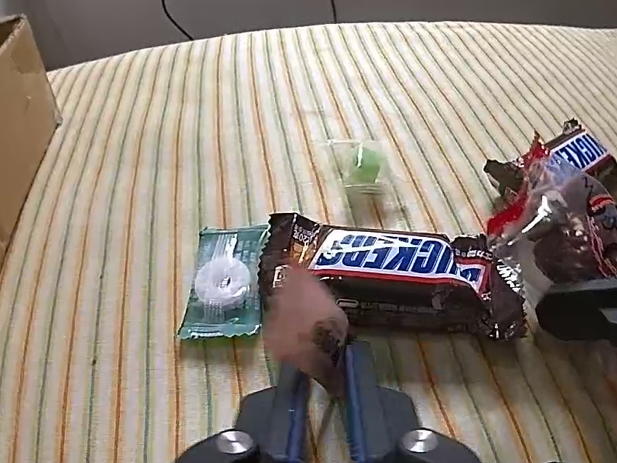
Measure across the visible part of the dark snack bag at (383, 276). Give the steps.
Actual size ≈ 8.0 cm
Endpoints: (260, 261), (514, 292)
Size in the image = √((514 − 260)² + (292 − 261)²) = 256 px
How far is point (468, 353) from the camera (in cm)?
12.9
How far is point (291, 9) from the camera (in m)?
0.540
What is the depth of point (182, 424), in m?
0.113
